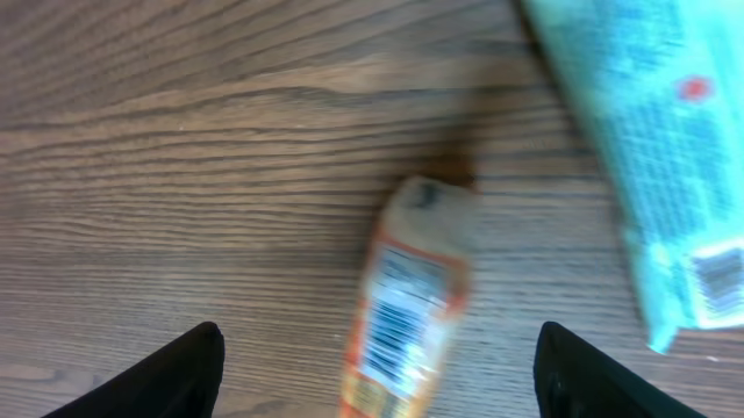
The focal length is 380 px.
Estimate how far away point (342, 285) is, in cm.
16.6
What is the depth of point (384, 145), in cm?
13.8
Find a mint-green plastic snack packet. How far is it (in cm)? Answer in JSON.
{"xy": [646, 53], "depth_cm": 8.8}
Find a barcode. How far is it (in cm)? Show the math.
Position in the image: (396, 323)
Endpoints: (367, 334), (413, 350)
Span in pixels = √((413 − 367)² + (350 − 334)²) = 49 px
Physical span ≈ 1.7 cm
Depth = focal length × physical span ÷ span in pixels = 380 × 1.7 ÷ 49 = 13.2 cm
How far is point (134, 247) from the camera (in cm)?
19.6
